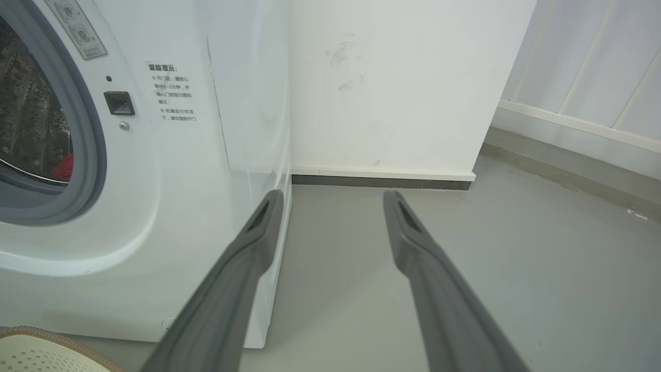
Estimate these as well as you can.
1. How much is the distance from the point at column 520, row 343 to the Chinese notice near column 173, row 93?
732 mm.
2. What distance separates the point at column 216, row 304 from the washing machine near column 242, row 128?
260 mm.
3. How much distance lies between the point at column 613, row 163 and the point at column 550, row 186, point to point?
420 mm.
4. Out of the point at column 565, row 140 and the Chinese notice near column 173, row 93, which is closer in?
The Chinese notice near column 173, row 93.
